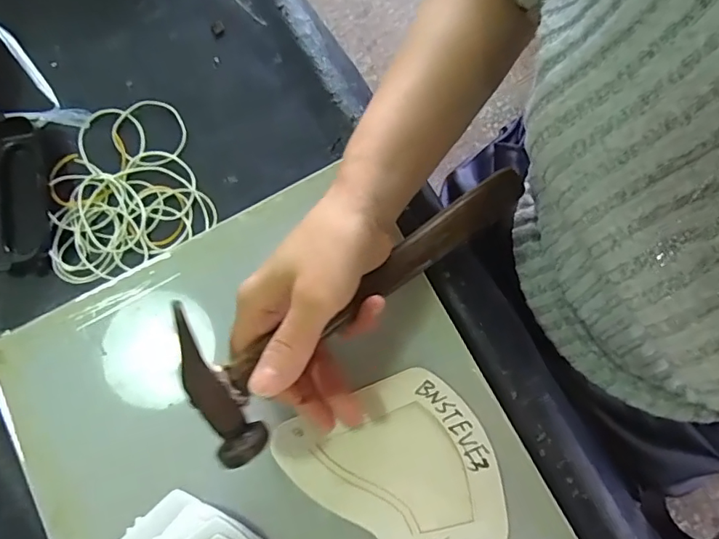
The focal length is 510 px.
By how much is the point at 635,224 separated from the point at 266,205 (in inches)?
8.91

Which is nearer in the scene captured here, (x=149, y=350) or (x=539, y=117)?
(x=539, y=117)

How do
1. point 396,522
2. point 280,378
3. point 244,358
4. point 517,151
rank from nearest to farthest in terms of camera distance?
point 280,378, point 244,358, point 396,522, point 517,151

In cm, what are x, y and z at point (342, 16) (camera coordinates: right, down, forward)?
(-4.3, -60.9, 122.8)

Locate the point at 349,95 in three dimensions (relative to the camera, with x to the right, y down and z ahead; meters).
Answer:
(-0.008, -0.131, 0.385)

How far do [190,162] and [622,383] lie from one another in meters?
0.368

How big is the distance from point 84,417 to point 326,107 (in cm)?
27.2

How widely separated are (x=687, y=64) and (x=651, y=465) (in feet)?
1.140

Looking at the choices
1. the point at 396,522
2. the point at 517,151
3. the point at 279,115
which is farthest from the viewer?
the point at 517,151

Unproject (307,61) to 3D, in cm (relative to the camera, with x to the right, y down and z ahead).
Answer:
(-4.0, -16.0, 39.2)

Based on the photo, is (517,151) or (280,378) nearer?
(280,378)

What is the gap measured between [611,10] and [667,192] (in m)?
0.079

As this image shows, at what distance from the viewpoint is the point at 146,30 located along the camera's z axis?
40.9cm

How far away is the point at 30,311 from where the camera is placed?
366mm

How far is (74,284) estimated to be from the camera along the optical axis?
367mm

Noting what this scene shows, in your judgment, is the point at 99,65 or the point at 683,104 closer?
the point at 683,104

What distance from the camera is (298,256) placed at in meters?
0.258

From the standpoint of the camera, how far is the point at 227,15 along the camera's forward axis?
405 millimetres

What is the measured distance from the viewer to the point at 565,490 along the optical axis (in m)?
0.323

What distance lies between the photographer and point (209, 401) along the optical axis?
268 mm

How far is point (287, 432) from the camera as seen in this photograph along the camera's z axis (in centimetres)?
32.1

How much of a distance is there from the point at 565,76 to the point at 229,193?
9.48 inches

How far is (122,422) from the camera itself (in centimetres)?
33.7
